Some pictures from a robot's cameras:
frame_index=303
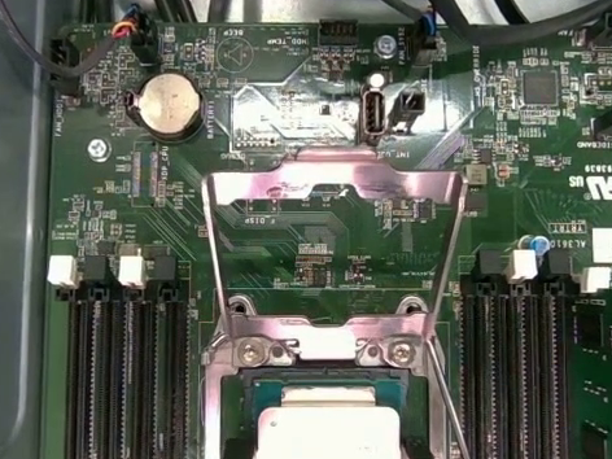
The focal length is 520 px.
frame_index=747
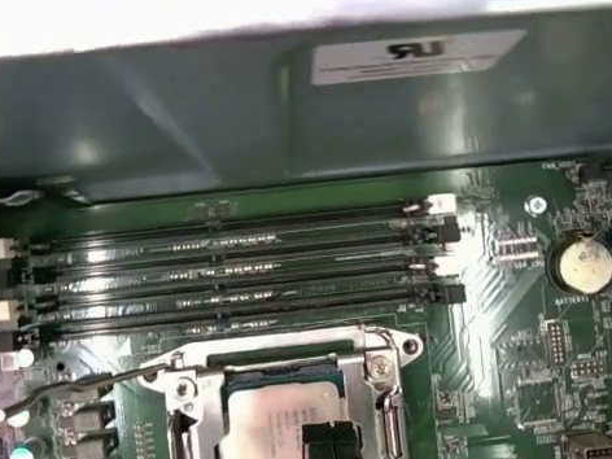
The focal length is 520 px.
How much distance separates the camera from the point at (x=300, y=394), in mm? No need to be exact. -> Somewhere near 176 mm.
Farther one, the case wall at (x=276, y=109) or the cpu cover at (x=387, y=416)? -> The farther one is the cpu cover.
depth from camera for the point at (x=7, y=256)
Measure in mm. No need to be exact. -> The depth is 165 mm.
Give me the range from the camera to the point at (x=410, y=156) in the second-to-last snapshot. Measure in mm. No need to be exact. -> Looks like 171 mm.
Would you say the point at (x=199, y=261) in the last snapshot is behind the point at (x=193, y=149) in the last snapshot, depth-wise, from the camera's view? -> Yes
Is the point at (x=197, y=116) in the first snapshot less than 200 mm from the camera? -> Yes
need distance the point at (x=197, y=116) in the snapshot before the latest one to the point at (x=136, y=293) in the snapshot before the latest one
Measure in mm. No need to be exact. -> Somewhere around 59 mm.
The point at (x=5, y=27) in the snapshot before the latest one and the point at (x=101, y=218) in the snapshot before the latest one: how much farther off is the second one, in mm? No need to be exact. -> The point at (x=101, y=218) in the snapshot before the latest one is farther by 27 mm.
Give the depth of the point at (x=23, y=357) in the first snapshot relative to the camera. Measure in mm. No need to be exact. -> Looks like 154 mm.
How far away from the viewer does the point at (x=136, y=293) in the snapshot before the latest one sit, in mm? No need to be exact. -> Roughly 156 mm from the viewpoint.
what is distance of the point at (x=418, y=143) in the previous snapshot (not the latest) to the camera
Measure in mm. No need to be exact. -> It's 171 mm away.
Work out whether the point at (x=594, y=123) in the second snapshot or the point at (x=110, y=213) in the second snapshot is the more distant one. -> I think the point at (x=110, y=213) in the second snapshot.
